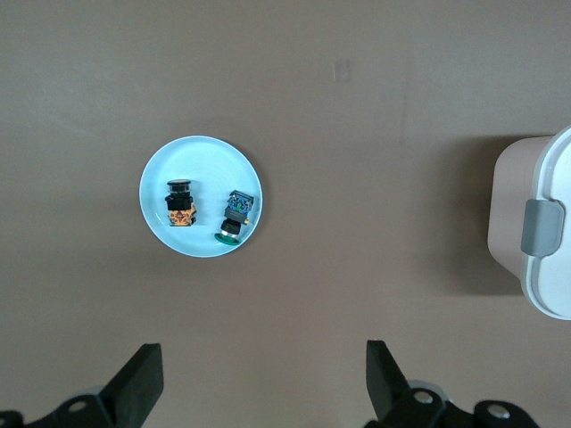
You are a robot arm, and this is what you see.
Prompt: alignment move for the orange switch @ (181, 203)?
A. right 15cm, then down 5cm
B. right 15cm, then up 5cm
C. left 15cm, then down 5cm
D. left 15cm, then up 5cm
Response: D

Prompt: In the left-right direction, how far is the blue-green switch @ (235, 217) from the fingers?
A. right 7cm
B. left 7cm
Response: B

Prompt: Relative to the gripper, how far over to the left or right is the blue plate @ (202, 149)?
A. right 12cm
B. left 12cm
Response: B

